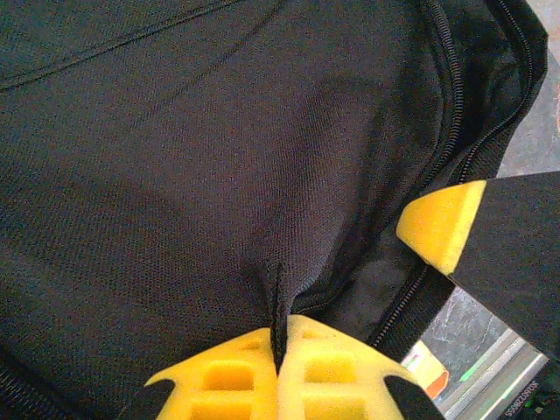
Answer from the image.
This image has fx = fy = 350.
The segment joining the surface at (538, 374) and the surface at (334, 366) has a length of 350 millimetres.
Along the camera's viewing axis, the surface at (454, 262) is 116 millimetres out.
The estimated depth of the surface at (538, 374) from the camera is 311 millimetres.
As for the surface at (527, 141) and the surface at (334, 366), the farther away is the surface at (527, 141).
